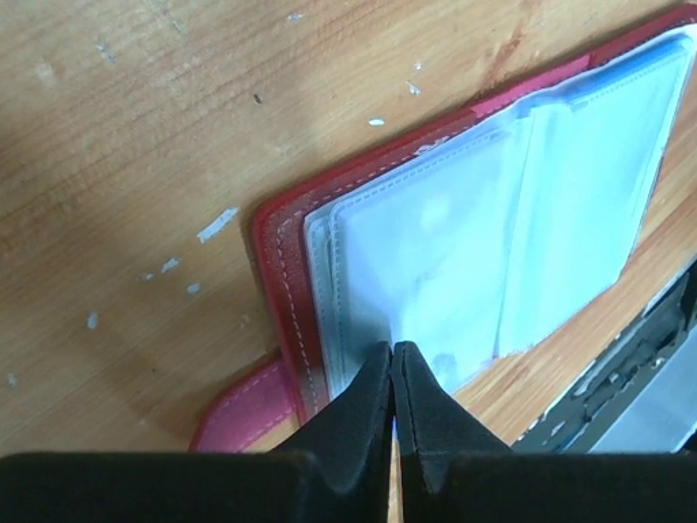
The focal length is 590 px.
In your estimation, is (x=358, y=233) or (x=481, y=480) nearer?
(x=481, y=480)

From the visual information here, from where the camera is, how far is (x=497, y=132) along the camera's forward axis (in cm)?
13.9

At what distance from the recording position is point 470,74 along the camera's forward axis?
5.15 inches

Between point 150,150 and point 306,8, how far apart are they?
3.4 centimetres

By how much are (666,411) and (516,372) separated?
377 mm

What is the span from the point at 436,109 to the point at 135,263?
0.231 feet

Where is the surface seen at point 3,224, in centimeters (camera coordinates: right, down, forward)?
(-4.8, -0.5, 8.6)

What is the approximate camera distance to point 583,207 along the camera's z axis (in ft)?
0.600

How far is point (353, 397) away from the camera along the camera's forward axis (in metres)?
0.102

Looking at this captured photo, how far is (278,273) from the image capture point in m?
0.119

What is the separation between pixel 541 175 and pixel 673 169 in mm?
118

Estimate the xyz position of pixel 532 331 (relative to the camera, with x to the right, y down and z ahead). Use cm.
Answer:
(6.7, 2.5, 20.7)

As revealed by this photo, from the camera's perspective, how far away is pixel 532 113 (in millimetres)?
143

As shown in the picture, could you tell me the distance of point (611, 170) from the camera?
181mm

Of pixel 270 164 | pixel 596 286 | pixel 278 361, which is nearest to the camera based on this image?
pixel 270 164

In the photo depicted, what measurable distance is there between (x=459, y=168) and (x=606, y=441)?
0.353m

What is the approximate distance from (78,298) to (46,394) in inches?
0.74

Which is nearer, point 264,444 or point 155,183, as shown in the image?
point 155,183

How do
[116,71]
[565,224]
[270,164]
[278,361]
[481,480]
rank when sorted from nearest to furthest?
[481,480]
[116,71]
[270,164]
[278,361]
[565,224]

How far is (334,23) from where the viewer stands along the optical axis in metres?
0.103

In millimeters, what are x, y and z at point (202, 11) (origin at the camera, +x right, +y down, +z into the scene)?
(-21, -36, 88)

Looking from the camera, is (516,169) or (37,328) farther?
(516,169)

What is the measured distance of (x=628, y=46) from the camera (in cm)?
16.0
